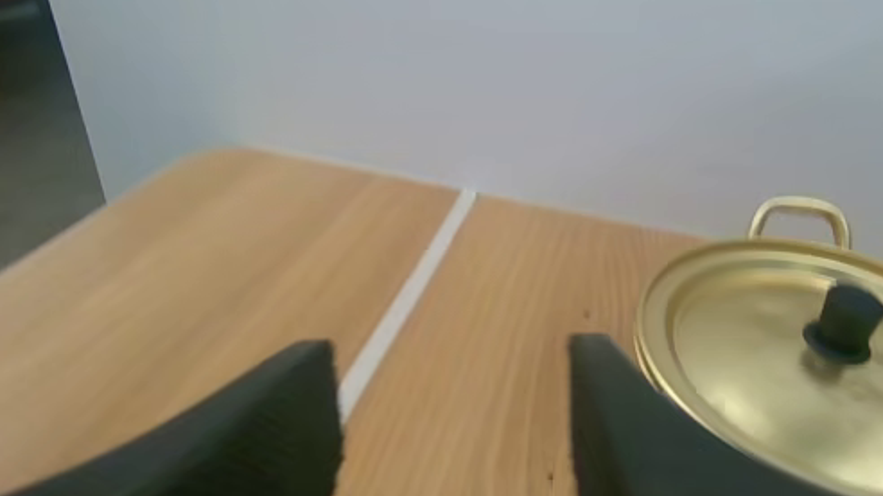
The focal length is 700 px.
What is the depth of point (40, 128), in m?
2.156
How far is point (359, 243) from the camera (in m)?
0.465
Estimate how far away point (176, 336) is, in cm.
36.8
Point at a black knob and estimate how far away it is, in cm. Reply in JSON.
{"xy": [842, 322], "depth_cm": 27.8}
